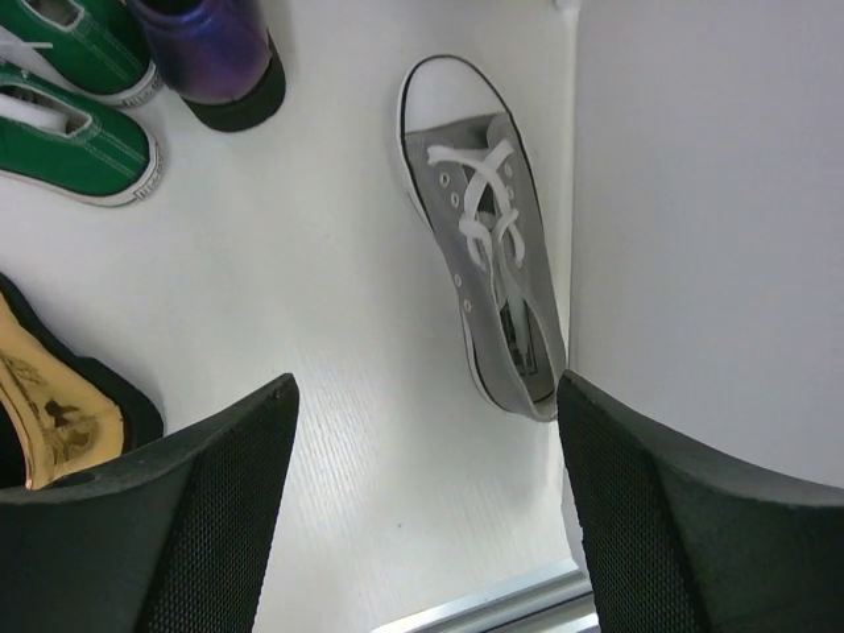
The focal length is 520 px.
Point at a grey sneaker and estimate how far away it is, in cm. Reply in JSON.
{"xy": [467, 170], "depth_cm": 31.2}
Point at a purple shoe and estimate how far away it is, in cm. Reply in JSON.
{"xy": [212, 46], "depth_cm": 29.4}
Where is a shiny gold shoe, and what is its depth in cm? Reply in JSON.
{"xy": [77, 416], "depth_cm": 30.2}
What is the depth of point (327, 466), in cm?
36.4
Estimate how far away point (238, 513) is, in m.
0.103
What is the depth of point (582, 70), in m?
0.381
